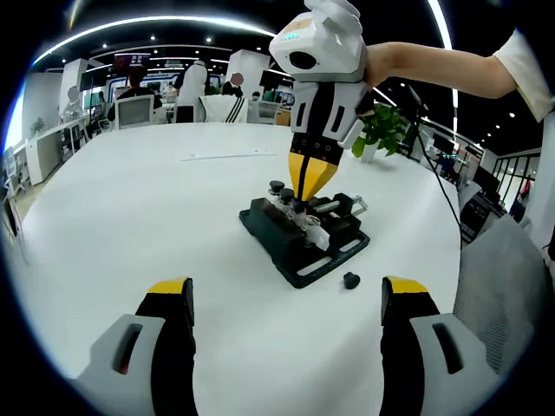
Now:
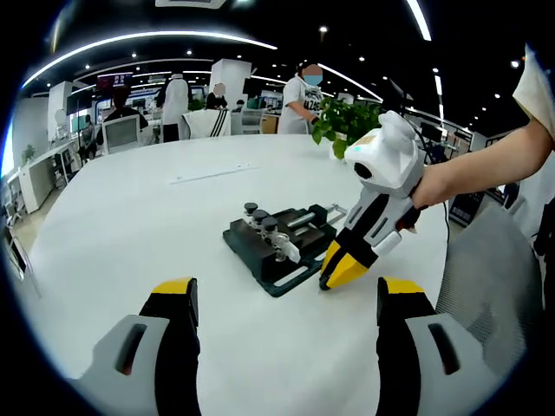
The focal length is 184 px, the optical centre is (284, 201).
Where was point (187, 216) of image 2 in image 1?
[200, 193]
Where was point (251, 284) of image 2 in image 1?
[270, 270]
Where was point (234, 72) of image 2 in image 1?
[252, 63]
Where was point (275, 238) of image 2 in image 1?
[303, 221]
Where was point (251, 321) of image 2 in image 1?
[269, 314]
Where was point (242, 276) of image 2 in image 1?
[260, 262]
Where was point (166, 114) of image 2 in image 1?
[181, 97]
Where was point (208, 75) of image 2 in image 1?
[225, 65]
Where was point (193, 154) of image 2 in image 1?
[208, 136]
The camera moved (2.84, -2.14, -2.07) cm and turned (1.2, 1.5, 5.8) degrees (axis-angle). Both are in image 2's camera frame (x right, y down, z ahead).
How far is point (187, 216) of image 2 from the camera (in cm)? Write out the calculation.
Match in image 1: (200, 193)
Lens distortion: too large to triangulate
Estimated depth ~ 31.1 cm
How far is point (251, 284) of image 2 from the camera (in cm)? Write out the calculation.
Match in image 1: (270, 270)
Lens distortion: too large to triangulate
Estimated depth ~ 20.4 cm
